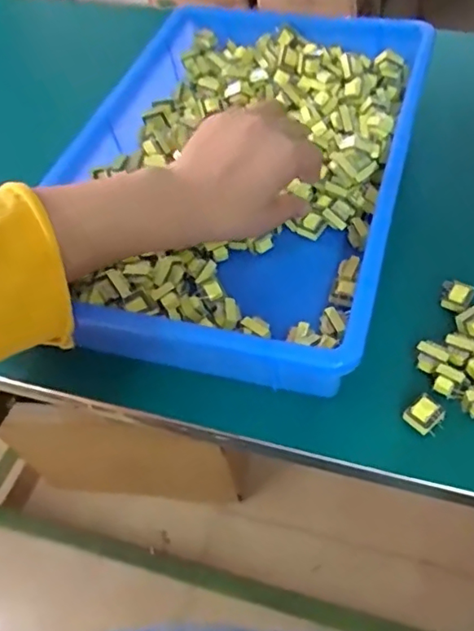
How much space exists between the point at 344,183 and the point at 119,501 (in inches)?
32.21

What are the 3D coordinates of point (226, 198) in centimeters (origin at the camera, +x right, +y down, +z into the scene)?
(-0.6, -7.0, 33.8)

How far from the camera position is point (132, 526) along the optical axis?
40.63 inches

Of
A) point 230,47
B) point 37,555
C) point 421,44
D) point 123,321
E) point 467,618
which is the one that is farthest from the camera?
point 37,555

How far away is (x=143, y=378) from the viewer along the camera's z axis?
392 millimetres

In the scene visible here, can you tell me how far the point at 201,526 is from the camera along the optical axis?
1013 mm

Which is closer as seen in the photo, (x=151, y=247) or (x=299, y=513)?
(x=151, y=247)

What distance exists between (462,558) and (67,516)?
70.4 cm

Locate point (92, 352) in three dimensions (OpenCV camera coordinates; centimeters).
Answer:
(-9.1, 2.4, 37.1)

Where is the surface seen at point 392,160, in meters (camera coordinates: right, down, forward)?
(0.106, -0.106, 0.378)

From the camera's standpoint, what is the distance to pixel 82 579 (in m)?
1.055

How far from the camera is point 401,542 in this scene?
945 millimetres

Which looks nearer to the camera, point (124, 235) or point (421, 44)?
point (124, 235)

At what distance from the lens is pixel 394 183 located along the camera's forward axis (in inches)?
14.48

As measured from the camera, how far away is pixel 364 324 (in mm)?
305

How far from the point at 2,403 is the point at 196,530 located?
540mm

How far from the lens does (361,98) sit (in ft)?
1.486

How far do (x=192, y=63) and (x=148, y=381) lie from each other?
32.2 cm

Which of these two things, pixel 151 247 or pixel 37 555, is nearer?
pixel 151 247

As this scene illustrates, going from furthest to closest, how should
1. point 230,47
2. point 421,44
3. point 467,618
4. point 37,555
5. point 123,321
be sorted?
point 37,555
point 467,618
point 230,47
point 421,44
point 123,321

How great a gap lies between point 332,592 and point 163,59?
88.7 cm

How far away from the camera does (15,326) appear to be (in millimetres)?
311

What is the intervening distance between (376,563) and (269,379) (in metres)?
0.768
